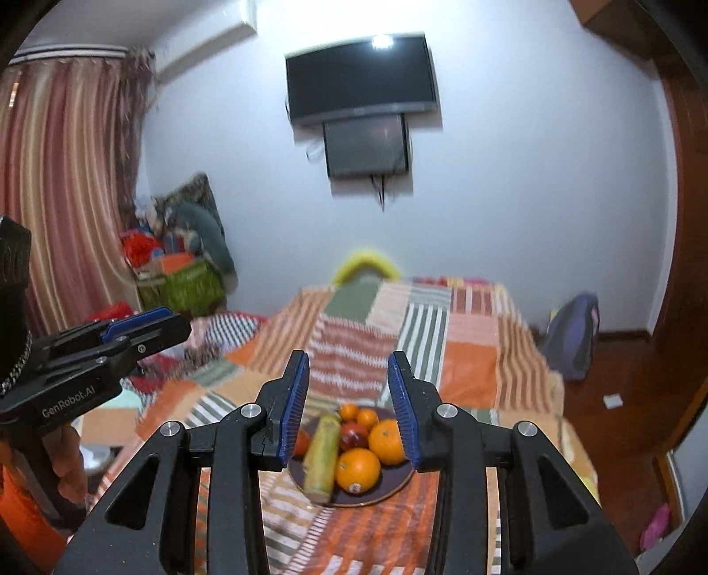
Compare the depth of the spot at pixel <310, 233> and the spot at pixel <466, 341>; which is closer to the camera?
the spot at pixel <466, 341>

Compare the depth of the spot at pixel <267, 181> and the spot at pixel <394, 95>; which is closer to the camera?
the spot at pixel <394, 95>

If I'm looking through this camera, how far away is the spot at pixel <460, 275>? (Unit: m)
1.35 m

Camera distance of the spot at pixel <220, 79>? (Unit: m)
1.20 m

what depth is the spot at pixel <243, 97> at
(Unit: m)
1.23 m

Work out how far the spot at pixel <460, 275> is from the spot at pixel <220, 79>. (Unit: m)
1.88 m

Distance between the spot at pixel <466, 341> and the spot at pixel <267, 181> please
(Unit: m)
1.34 m

